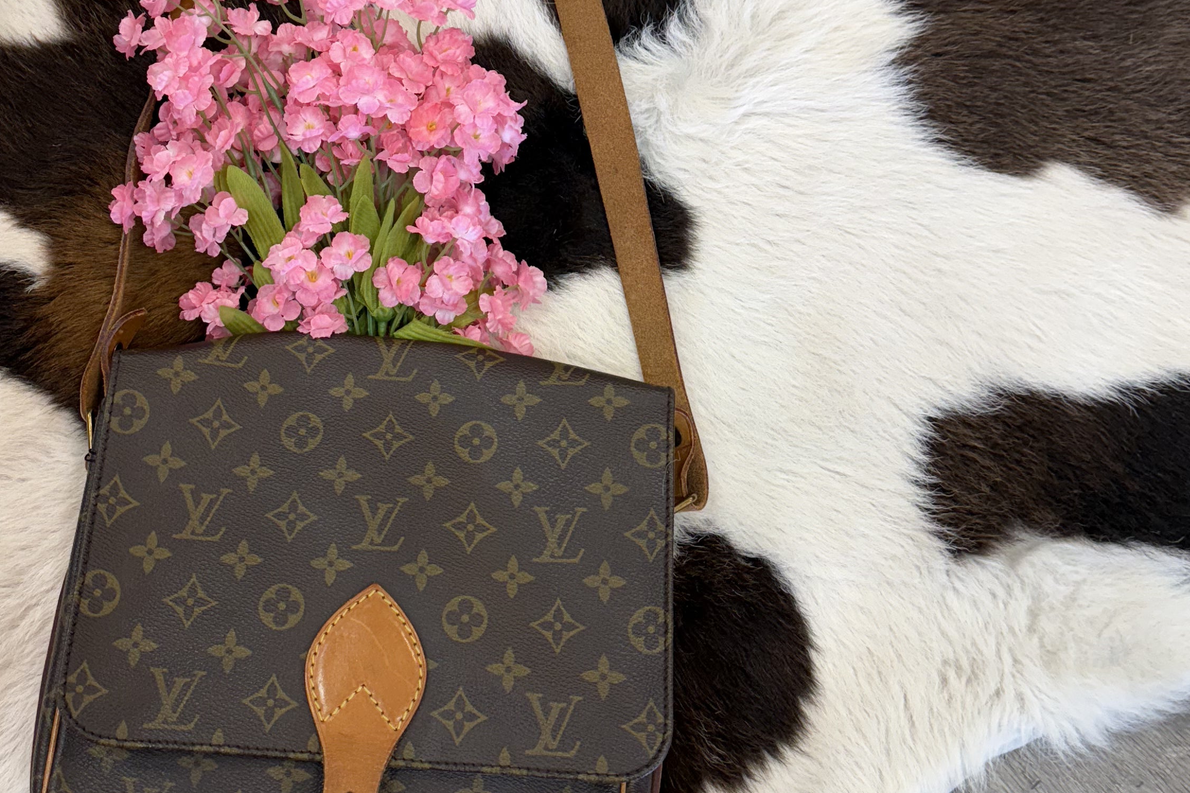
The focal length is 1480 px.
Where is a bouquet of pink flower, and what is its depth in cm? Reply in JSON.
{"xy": [325, 153], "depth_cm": 65.8}
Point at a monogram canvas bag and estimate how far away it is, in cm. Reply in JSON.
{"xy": [375, 501], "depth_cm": 62.4}
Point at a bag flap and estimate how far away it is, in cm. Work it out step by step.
Position in the image: (394, 514)
Edges: (77, 536), (667, 565)
Apparent span = sqrt((667 - 77)^2 + (565 - 536)^2) = 591 px
Physical span ≈ 24.9 cm
Depth = focal length * physical span / apparent span = 1480 * 24.9 / 591 = 62.4 cm
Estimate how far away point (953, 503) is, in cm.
73.8
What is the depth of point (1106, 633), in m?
0.736
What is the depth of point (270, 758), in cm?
61.6
